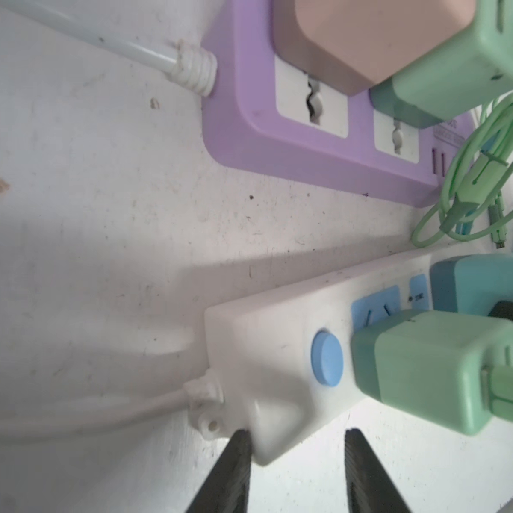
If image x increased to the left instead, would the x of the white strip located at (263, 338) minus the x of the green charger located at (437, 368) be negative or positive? positive
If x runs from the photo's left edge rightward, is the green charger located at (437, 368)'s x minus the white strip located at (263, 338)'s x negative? no
